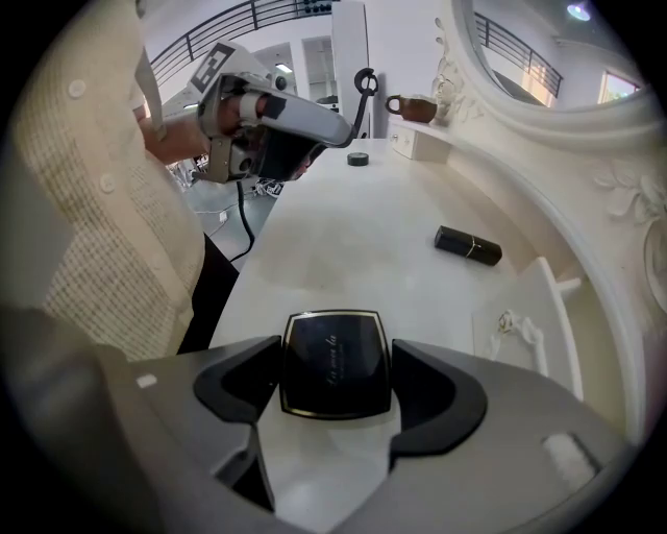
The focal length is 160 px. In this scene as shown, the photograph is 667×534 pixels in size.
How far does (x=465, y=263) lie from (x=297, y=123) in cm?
20.8

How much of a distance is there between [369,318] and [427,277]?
74 mm

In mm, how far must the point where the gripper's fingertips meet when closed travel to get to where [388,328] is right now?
48

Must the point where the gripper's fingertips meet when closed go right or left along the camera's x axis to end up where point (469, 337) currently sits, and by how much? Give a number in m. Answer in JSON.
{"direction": "right", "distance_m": 0.115}

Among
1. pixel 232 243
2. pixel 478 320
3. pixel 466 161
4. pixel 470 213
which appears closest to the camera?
pixel 478 320

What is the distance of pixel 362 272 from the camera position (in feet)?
0.491

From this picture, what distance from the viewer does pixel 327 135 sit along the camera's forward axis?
0.107 meters

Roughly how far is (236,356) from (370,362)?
0.274ft

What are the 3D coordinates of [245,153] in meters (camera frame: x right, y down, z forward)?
(-0.097, -0.114, 0.132)

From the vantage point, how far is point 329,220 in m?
0.204

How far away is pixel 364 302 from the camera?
13.1 cm

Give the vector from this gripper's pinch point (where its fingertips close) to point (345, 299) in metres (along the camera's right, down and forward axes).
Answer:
(0.014, -0.020, 0.028)

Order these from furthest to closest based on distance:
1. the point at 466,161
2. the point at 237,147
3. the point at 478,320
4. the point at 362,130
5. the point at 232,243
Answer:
1. the point at 232,243
2. the point at 362,130
3. the point at 466,161
4. the point at 237,147
5. the point at 478,320

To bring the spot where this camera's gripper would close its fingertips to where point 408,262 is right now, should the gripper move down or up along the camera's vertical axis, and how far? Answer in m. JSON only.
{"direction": "up", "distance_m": 0.053}

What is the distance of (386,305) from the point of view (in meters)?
0.127

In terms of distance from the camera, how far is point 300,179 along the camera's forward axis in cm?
30.0

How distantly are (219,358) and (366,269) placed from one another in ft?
0.435

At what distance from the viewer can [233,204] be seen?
171.3 cm

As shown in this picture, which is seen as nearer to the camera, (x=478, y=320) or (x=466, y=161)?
(x=478, y=320)

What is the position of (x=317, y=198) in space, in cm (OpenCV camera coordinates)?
(-3.3, -10.3, 24.4)

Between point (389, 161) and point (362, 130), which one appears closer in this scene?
point (389, 161)

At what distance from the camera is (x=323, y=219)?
20.7 cm

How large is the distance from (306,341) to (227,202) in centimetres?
233.6

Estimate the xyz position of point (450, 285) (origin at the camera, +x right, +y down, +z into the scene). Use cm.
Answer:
(10.7, 2.2, 13.0)

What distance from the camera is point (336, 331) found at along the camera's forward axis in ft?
0.342

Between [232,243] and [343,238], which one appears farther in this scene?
[232,243]

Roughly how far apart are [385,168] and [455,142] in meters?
0.158
